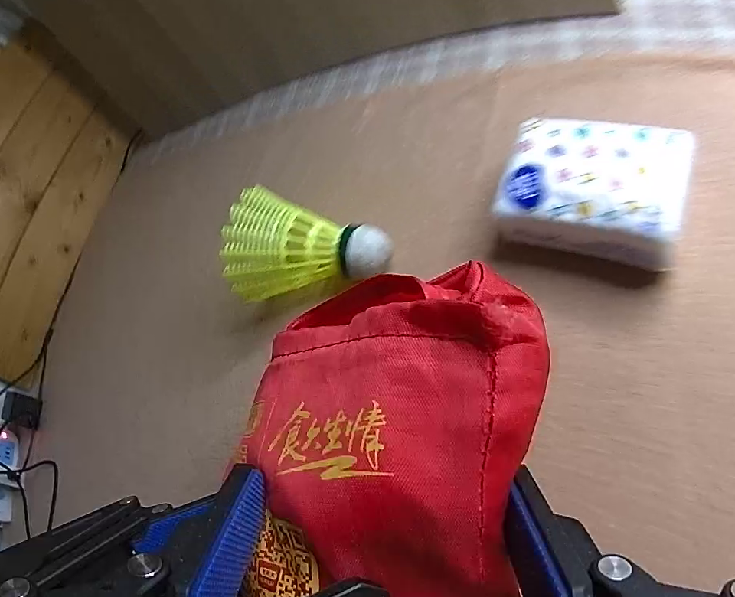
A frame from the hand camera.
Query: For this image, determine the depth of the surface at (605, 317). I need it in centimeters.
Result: Approximately 17.7 centimeters
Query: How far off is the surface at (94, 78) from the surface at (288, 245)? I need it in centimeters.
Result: Approximately 47.7 centimeters
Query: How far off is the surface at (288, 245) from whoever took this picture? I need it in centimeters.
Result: Approximately 24.3 centimeters
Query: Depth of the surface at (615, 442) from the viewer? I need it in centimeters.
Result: Approximately 15.5 centimeters
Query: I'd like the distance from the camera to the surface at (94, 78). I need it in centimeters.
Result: Approximately 49.1 centimeters
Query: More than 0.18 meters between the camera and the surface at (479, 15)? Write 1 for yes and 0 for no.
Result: 1
